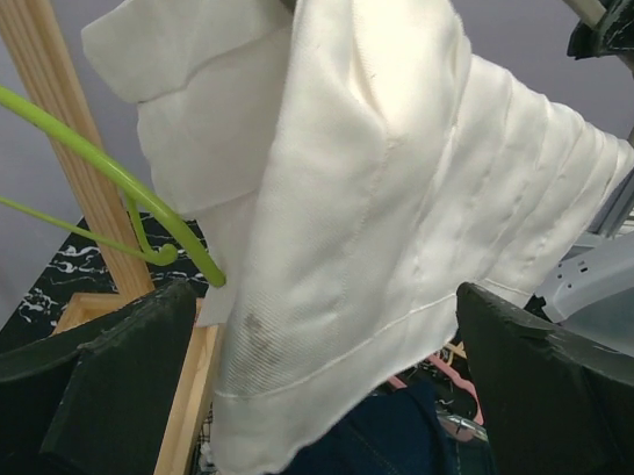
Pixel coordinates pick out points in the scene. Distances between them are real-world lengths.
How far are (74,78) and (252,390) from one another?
42.1 centimetres

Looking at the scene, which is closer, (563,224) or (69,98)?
(563,224)

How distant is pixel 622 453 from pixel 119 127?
92.6 cm

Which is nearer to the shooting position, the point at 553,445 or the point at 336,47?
the point at 553,445

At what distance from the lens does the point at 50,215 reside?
0.821m

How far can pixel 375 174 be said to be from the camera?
0.141 metres

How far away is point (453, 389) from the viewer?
64.4 centimetres

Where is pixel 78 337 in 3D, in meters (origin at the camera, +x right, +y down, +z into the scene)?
(-0.049, 0.020, 0.094)

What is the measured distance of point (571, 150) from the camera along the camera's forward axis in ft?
0.875

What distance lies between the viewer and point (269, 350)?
142 millimetres

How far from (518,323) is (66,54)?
0.473m

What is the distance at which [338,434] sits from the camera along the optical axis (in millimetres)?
411

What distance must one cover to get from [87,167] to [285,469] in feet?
1.217

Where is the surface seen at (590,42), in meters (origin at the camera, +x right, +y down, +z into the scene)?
(0.153, -0.109, 0.245)

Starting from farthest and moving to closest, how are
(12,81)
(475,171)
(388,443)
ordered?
(12,81) > (388,443) > (475,171)

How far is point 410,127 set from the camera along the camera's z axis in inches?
5.71

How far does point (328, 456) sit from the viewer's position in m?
0.383

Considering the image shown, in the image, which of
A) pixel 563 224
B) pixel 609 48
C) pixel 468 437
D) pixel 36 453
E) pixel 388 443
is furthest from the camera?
pixel 468 437

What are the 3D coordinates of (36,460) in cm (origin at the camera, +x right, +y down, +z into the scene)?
(-4.3, 3.4, 7.1)

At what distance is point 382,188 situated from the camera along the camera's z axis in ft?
0.480

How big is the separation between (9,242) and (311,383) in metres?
0.747

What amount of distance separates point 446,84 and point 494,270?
6.32 inches

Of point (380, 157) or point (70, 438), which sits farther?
point (380, 157)
